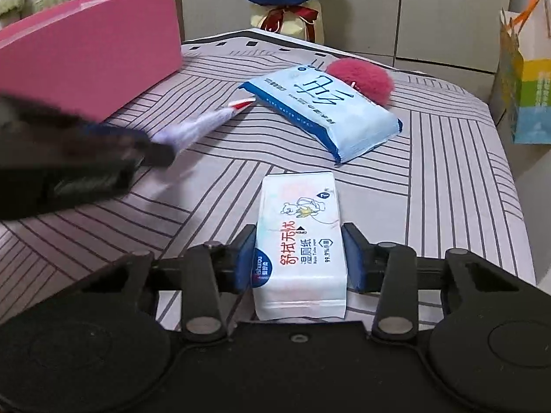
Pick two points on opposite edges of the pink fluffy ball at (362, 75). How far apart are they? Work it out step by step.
True size ≈ 6.2 cm
Edge pixels: (337, 59), (391, 93)
Apparent size = √((391 - 337)² + (93 - 59)²) = 64 px
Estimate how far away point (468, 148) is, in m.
0.26
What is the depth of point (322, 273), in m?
0.12
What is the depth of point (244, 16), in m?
0.97
